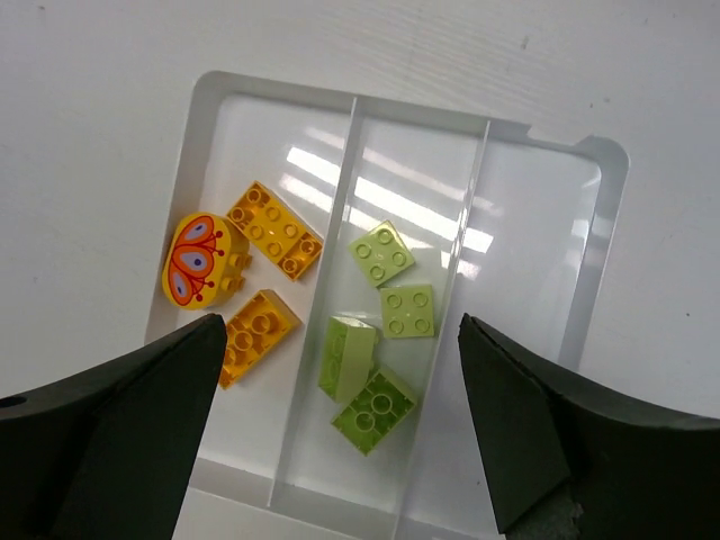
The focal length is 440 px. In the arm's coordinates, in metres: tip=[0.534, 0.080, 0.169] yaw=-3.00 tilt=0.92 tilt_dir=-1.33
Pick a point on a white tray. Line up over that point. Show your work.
White tray: at (503, 214)
Going straight down, the gripper lands at: (376, 308)
Offset right in the picture ≈ 0.079 m
Offset up in the picture ≈ 0.060 m
Picture right, in the arm's axes = (cos(yaw), sin(yaw)) = (cos(-3.00), sin(-3.00)) = (-0.990, -0.141)
Picture up, in the arm's axes = (-sin(yaw), cos(yaw)) = (0.141, -0.990)
Move = offset right · picture right + offset up · picture up = 0.079 · (-0.990, -0.141) + 0.060 · (0.141, -0.990) = (-0.070, -0.071) m
New position = tip + move = (0.534, 0.080) + (-0.070, -0.071) = (0.464, 0.009) m
Length of the move = √((-0.070)² + (-0.071)²) = 0.100 m
Already lined up (within 0.02 m)? 0.100 ≥ 0.02, so no
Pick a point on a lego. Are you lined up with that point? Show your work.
Lego: at (380, 253)
Going straight down, the gripper lands at: (376, 308)
Offset right in the picture ≈ 0.002 m
Offset up in the picture ≈ 0.034 m
Picture right, in the arm's axes = (cos(yaw), sin(yaw)) = (cos(-3.00), sin(-3.00)) = (-0.990, -0.141)
Picture up, in the arm's axes = (-sin(yaw), cos(yaw)) = (0.141, -0.990)
Move = offset right · picture right + offset up · picture up = 0.002 · (-0.990, -0.141) + 0.034 · (0.141, -0.990) = (0.003, -0.034) m
New position = tip + move = (0.534, 0.080) + (0.003, -0.034) = (0.537, 0.046) m
Length of the move = √(0.003² + (-0.034)²) = 0.034 m
Lined up (within 0.02 m)? 0.034 ≥ 0.02, so no
